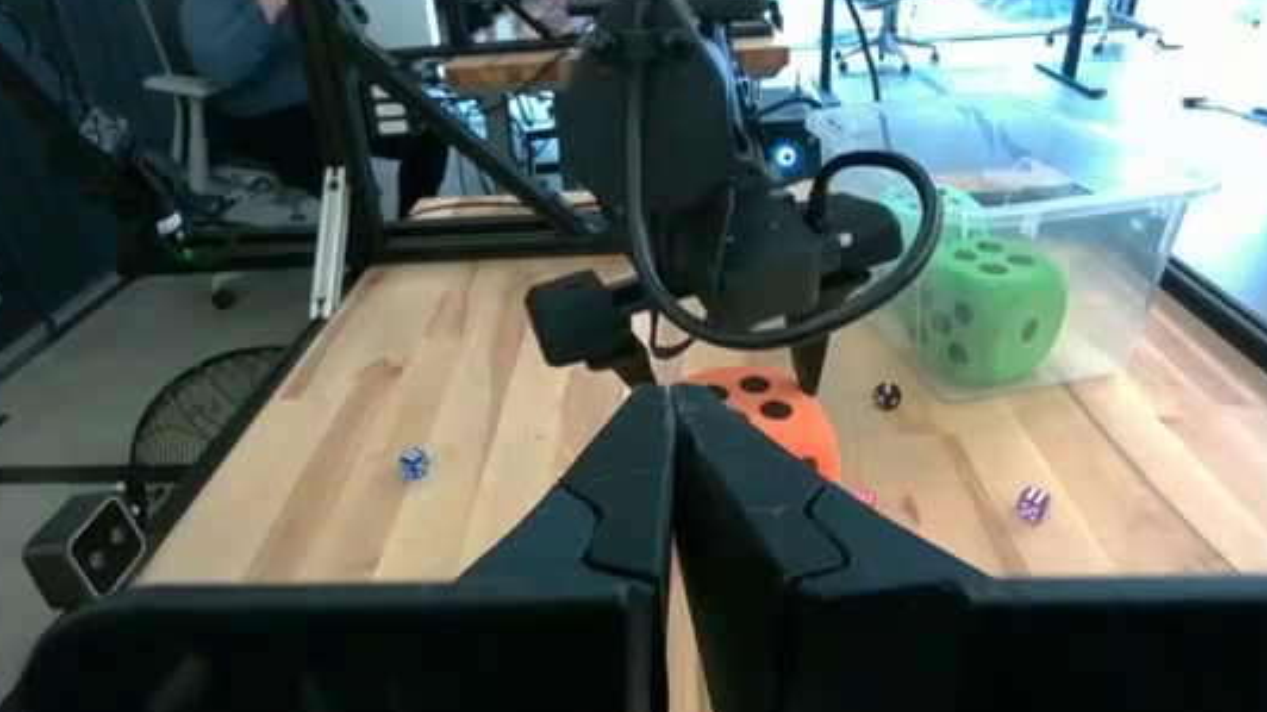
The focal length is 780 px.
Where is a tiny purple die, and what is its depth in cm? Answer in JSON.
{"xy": [1032, 506], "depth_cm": 42.8}
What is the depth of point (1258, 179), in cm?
285.5
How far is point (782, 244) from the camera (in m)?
0.321
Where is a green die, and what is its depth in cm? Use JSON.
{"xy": [989, 284], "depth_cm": 48.7}
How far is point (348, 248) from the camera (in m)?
0.785
